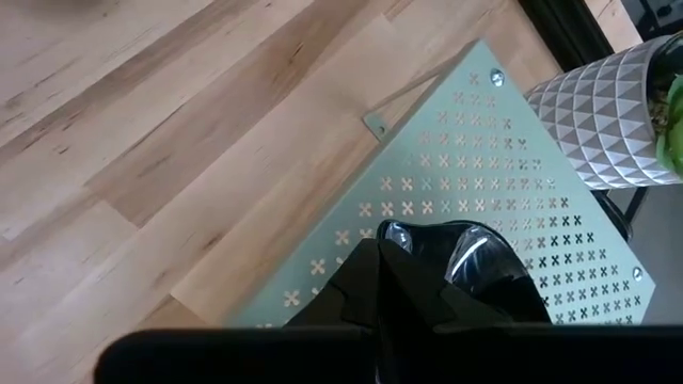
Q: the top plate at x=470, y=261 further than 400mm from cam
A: No
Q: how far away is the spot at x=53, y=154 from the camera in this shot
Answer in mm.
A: 215mm
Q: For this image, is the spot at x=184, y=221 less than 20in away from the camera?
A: Yes
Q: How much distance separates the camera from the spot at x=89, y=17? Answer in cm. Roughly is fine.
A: 23cm
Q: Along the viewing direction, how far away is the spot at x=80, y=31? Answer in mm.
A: 226mm
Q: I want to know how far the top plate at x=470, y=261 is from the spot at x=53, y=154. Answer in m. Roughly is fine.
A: 0.25m
